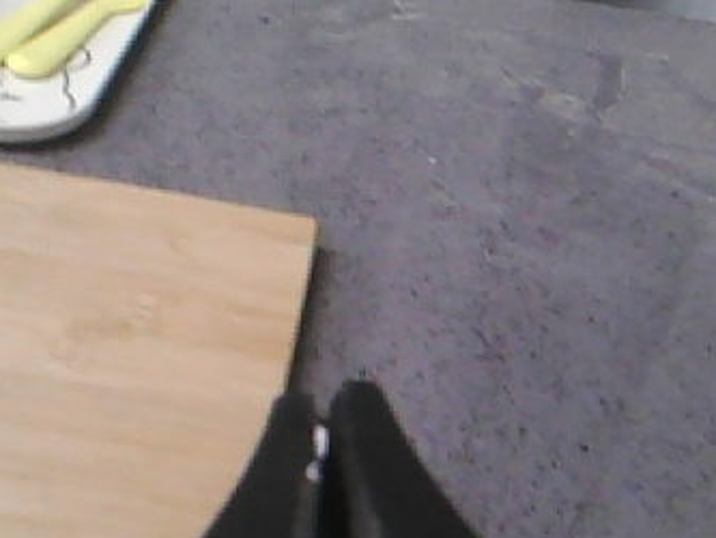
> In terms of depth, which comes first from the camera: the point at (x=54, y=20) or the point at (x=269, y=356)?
The point at (x=269, y=356)
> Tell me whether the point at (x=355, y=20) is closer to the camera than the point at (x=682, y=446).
No
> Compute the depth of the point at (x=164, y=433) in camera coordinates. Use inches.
~12.2 in
